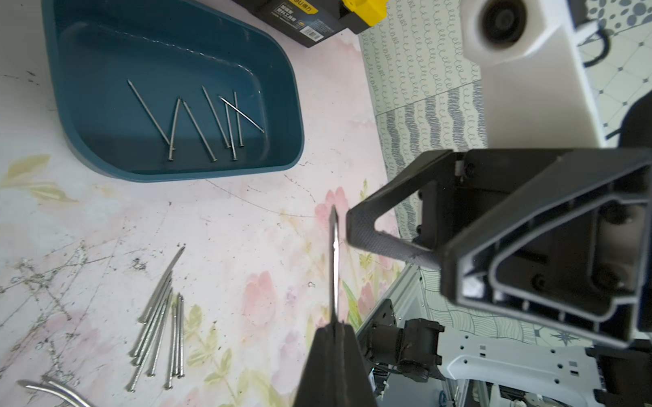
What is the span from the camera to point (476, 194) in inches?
5.88

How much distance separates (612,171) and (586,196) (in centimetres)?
1.1

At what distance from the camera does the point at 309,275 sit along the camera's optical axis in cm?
45.6

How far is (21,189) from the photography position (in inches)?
8.48

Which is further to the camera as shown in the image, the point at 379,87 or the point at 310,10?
the point at 379,87

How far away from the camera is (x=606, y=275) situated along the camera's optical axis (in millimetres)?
96

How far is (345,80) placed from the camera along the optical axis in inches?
23.50

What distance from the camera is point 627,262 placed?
93mm

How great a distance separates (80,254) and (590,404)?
0.562 m

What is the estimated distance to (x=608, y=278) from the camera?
0.095 metres

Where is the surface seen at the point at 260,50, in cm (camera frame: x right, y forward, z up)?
(-8.6, 35.2, 19.0)

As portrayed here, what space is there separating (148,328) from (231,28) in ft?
1.016

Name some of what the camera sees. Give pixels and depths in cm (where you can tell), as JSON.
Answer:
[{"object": "nail", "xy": [334, 262]}, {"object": "storage box", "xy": [118, 53], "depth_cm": 26.7}]

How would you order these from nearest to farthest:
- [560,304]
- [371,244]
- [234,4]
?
1. [560,304]
2. [371,244]
3. [234,4]

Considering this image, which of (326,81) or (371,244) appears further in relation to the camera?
(326,81)

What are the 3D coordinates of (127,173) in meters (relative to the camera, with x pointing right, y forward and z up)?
(-0.152, 0.212, 0.022)

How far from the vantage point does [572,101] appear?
118mm

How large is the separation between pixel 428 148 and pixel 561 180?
663 millimetres
